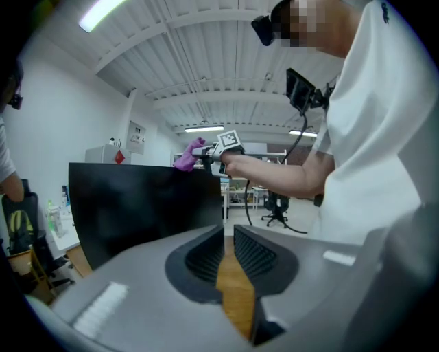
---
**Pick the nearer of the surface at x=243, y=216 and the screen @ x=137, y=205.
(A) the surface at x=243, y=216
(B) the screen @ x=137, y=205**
B

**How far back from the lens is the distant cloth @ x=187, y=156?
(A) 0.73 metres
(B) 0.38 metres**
B

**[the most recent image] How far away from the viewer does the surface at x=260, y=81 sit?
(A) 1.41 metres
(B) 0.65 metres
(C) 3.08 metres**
A

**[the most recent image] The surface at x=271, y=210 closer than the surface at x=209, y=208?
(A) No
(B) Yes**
A

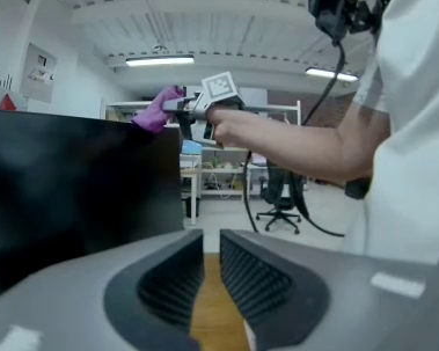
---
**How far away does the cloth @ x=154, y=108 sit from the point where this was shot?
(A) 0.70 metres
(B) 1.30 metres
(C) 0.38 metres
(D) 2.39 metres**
C

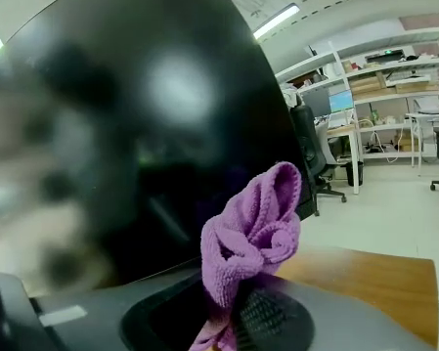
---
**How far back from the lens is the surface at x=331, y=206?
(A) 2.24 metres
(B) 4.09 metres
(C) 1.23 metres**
C

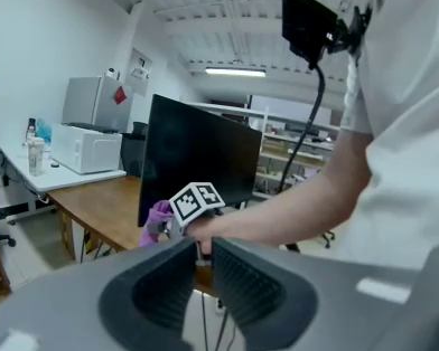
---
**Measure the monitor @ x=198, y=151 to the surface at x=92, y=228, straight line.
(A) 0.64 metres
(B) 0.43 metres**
B

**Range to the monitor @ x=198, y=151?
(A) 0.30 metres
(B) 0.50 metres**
B

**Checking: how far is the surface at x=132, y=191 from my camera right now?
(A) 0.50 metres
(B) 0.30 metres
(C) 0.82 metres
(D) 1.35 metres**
C

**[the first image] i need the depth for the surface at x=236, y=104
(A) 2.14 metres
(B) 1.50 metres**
A

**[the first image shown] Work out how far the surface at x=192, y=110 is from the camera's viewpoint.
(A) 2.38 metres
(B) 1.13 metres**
A

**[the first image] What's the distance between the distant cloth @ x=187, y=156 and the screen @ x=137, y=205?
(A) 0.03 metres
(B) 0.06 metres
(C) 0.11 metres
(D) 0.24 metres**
D

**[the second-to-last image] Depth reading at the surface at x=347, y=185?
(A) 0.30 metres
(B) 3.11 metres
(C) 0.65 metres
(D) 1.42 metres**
D

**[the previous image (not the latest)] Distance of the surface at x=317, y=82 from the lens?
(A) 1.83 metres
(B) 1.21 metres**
A

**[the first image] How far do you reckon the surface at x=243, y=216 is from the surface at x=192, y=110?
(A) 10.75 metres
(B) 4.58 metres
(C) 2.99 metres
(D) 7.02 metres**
C

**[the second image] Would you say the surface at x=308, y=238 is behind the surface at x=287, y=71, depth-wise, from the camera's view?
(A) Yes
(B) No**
B

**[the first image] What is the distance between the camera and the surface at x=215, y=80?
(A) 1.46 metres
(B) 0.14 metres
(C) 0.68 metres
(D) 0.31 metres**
A

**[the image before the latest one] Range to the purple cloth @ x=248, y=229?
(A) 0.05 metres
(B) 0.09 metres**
B

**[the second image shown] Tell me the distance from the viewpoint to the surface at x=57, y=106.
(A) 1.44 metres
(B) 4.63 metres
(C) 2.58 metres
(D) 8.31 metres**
A

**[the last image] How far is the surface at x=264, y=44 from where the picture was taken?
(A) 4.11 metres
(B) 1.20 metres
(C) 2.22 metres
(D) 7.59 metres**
C

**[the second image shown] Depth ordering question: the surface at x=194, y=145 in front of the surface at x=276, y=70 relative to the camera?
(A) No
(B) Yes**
B

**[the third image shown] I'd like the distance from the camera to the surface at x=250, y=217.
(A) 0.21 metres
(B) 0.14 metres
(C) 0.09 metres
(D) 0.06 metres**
C

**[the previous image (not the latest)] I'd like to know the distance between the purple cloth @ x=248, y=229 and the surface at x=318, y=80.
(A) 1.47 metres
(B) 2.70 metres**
B

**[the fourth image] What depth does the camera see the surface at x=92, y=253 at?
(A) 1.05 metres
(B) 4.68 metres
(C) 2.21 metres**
A

